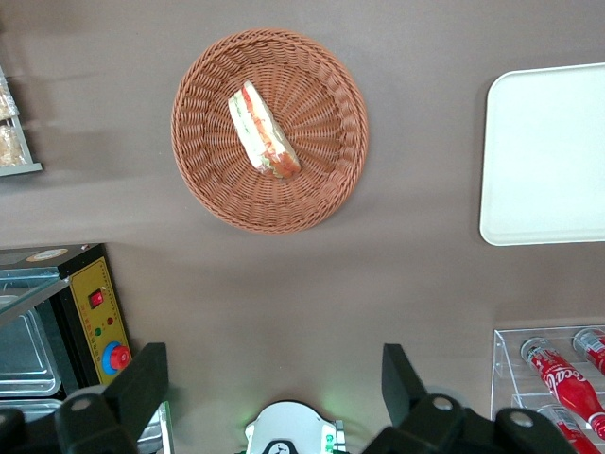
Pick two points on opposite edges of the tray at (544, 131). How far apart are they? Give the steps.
True size ≈ 26.4 cm
Opposite edges: (542, 69), (542, 242)
Size in pixels = 242 − 69 = 173 px
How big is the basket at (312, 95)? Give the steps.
True size ≈ 28.9 cm
Opposite edges: (269, 29), (269, 233)
Size in pixels = 233 − 29 = 204 px
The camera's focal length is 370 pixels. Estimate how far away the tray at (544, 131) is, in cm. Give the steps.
Distance from the camera = focal length × true size / size in pixels = 370 × 26.4 / 173 = 56.5 cm
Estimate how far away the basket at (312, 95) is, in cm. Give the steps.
Distance from the camera = focal length × true size / size in pixels = 370 × 28.9 / 204 = 52.4 cm
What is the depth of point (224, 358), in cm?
72.8
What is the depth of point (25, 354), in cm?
62.7
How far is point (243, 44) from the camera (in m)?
0.509
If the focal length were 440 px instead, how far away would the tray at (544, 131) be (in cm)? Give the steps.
Distance from the camera = focal length × true size / size in pixels = 440 × 26.4 / 173 = 67.1 cm
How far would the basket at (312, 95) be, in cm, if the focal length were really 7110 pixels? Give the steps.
Distance from the camera = focal length × true size / size in pixels = 7110 × 28.9 / 204 = 1007.2 cm
